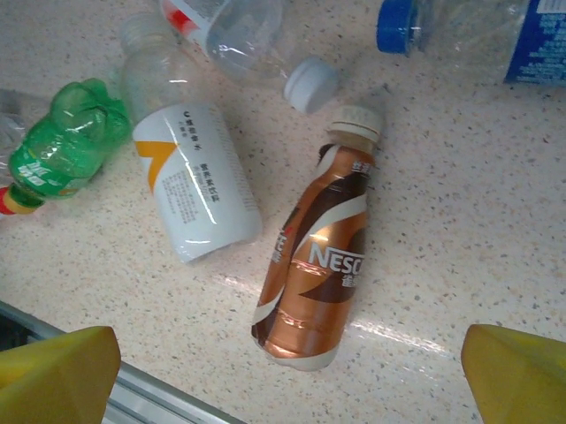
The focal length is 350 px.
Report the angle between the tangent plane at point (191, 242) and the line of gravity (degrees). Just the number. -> 77
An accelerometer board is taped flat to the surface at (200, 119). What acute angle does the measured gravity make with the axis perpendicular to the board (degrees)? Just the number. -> 64
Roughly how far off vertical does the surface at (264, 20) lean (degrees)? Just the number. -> 34
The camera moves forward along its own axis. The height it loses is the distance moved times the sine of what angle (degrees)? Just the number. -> 66
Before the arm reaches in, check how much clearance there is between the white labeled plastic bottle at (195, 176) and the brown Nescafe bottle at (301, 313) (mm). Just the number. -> 19
